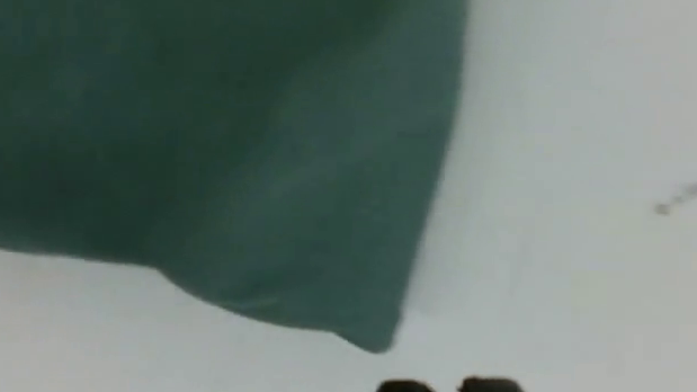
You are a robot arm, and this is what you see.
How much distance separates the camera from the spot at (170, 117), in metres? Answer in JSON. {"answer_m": 0.250}
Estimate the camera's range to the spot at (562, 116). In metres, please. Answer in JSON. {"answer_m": 0.229}
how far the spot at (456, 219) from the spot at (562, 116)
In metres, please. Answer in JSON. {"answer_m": 0.035}
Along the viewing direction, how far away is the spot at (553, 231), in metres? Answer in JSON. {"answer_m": 0.233}
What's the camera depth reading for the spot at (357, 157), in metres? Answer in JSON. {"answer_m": 0.241}
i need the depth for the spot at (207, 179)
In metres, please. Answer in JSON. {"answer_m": 0.249}
